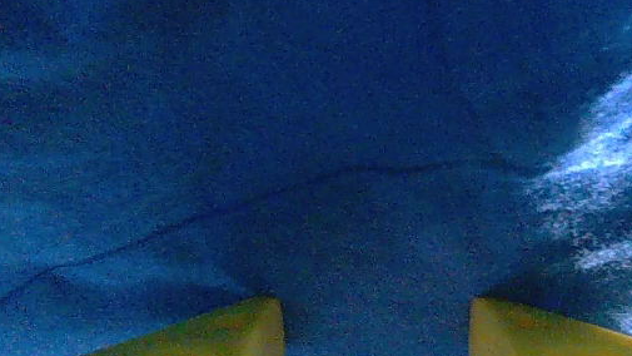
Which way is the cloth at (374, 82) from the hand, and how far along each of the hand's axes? left by 1 mm, then up by 50 mm, then back by 8 mm
